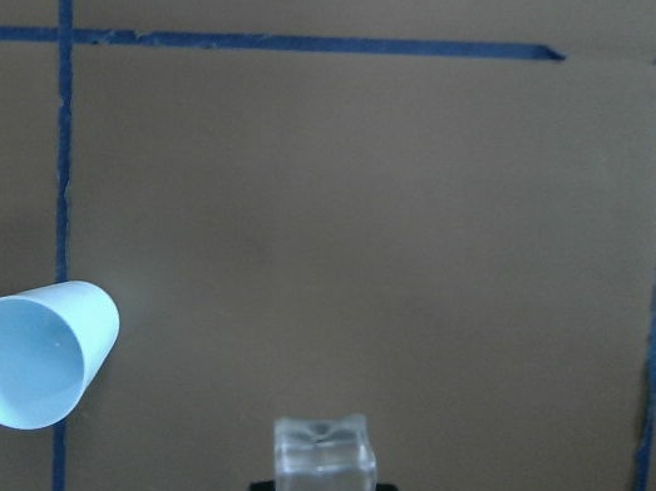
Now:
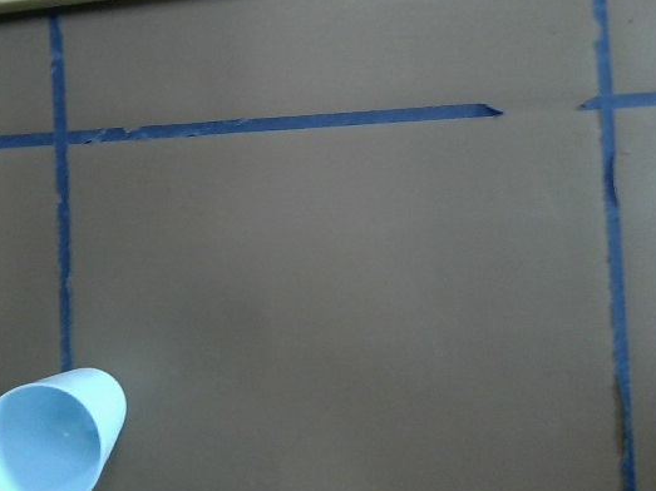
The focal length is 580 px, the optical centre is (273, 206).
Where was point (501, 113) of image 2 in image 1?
[563, 58]
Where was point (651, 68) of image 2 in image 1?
out of view
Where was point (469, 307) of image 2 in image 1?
[492, 270]
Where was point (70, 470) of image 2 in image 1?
[54, 383]
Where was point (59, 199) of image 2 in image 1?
[61, 102]
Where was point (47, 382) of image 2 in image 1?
[31, 295]
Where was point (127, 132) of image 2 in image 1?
[138, 36]
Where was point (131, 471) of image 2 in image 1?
[117, 389]
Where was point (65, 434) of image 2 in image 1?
[54, 345]
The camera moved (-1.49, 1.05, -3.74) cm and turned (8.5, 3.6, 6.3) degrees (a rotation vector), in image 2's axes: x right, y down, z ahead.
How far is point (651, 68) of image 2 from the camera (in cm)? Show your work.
Match in image 1: out of view, so can't triangulate
Depth by eye: about 41.3 cm
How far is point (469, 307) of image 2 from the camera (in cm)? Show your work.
Match in image 1: (492, 270)
Lens distortion: small
With the camera's turn undone = (492, 270) rotated by (-8.5, -3.6, -6.3) degrees = (466, 334)
Parallax in y = 334 - 307 = 27 px
Pixels from centre = 334 - 206 = 128 px
Depth = (focal length * move down - pixels from centre * move ahead) / parallax = (580 * 1.05 - 128 * (-3.74)) / 27 = (609 - (-478.72)) / 27 = 1087.72 / 27 = 40.3 cm
